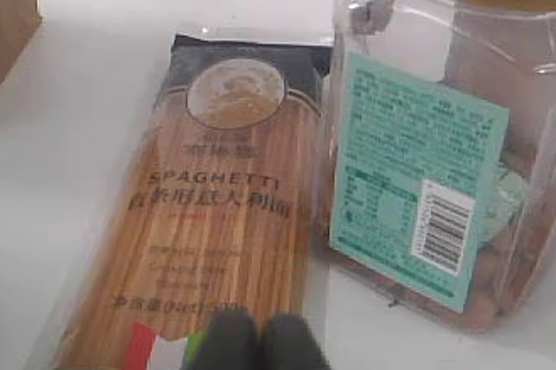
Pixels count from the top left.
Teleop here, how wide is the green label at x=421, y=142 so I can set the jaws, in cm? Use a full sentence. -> The width of the green label at x=421, y=142 is 6.4cm.
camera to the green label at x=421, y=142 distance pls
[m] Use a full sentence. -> The estimated depth of the green label at x=421, y=142 from the camera is 0.309m.
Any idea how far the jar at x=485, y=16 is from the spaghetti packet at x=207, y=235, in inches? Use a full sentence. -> The actual distance between the jar at x=485, y=16 and the spaghetti packet at x=207, y=235 is close to 5.7in.
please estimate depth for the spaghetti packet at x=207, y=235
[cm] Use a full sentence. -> The distance between the lens and the spaghetti packet at x=207, y=235 is 34.7cm.
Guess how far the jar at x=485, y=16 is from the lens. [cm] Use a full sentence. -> In camera coordinates, the jar at x=485, y=16 has a depth of 27.2cm.
